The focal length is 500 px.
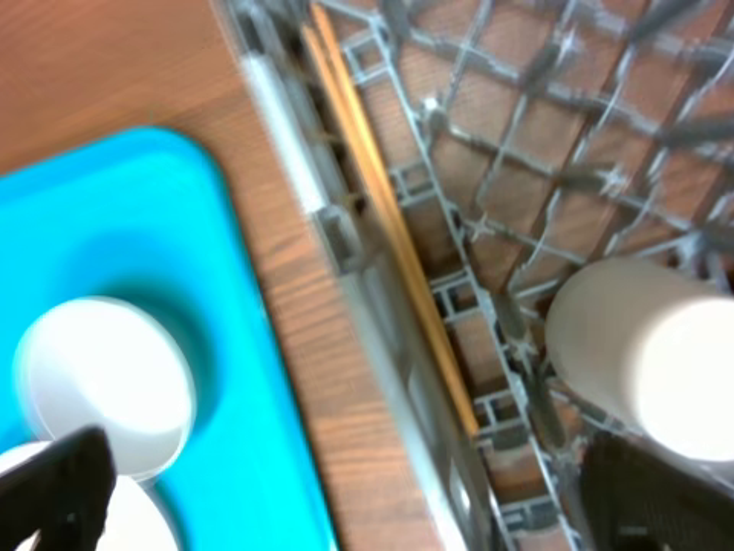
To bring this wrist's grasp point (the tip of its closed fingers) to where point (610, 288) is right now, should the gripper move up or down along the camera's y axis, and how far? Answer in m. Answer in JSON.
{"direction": "up", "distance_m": 0.029}

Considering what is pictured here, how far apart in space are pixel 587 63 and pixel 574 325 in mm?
136

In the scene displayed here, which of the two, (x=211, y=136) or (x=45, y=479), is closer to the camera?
(x=45, y=479)

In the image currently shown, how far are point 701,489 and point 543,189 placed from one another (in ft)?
0.74

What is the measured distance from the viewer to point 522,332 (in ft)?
0.94

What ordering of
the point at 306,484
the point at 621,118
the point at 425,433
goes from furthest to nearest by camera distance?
the point at 306,484, the point at 621,118, the point at 425,433

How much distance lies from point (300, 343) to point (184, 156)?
0.14 meters

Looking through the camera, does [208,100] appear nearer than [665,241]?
No

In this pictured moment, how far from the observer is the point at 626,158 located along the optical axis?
0.27m

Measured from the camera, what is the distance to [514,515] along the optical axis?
30.6 cm

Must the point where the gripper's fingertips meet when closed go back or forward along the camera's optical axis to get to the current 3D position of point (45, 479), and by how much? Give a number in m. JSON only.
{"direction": "back", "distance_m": 0.022}

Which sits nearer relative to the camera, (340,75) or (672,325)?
(672,325)

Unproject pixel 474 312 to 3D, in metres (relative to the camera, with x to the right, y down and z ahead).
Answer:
(0.062, 0.022, 0.291)

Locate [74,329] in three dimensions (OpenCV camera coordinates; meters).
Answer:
(-0.191, 0.035, 0.313)

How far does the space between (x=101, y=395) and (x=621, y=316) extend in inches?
12.83

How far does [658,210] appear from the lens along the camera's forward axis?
0.27 metres

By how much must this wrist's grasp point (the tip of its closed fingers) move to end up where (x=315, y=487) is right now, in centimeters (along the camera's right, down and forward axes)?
(-2.9, 10.5, 23.0)

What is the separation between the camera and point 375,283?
0.22 meters

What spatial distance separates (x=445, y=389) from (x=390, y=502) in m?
0.11

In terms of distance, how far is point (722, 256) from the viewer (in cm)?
26.2

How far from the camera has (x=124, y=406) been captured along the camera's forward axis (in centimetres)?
34.1

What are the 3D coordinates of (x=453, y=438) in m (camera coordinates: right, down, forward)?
(0.044, 0.084, 0.259)

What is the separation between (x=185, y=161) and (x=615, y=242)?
0.841ft

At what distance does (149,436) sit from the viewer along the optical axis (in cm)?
33.5

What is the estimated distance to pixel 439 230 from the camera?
28.7 centimetres

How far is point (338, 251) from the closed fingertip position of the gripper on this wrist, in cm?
11.7

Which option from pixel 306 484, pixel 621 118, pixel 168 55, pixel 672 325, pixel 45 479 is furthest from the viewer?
pixel 306 484
